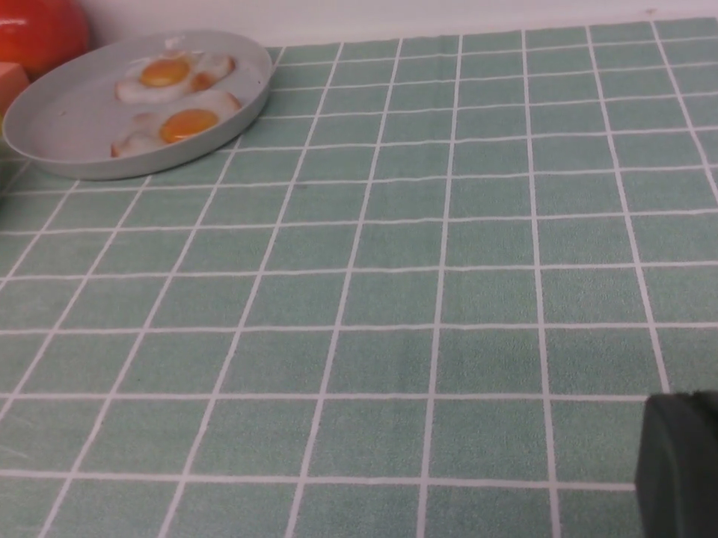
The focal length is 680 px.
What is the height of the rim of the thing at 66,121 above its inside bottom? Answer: around 0.6 inches
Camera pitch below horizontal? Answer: around 42°
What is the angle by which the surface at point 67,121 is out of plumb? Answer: around 85°
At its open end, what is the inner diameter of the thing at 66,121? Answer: around 6.9 inches
